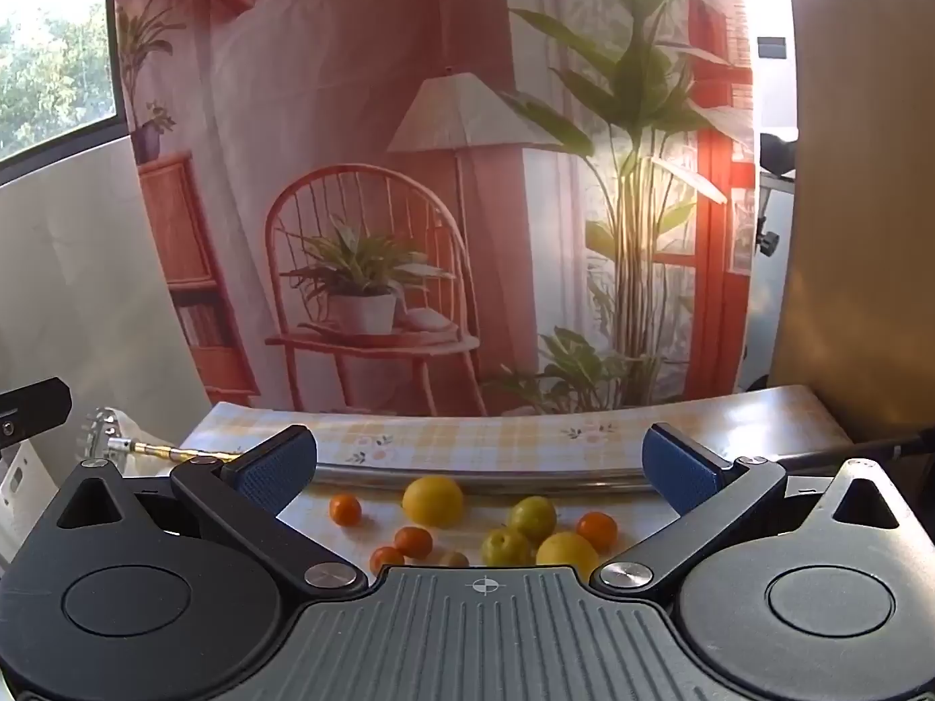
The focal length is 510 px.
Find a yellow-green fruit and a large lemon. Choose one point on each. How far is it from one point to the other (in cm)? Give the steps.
Yellow-green fruit: pixel (534, 518), depth ~ 45.4 cm
Large lemon: pixel (433, 500), depth ~ 48.2 cm
Offset in the image plane ~ 9.9 cm
Depth offset = 48.2 - 45.4 = 2.8 cm
Total distance = sqrt(offset in the image plane**2 + depth offset**2) = sqrt(9.9**2 + 2.8**2) = 10.3 cm
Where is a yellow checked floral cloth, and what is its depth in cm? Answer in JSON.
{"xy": [777, 421], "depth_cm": 56.5}
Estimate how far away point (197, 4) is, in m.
0.734
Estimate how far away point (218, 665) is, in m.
0.038
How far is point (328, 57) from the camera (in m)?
0.752
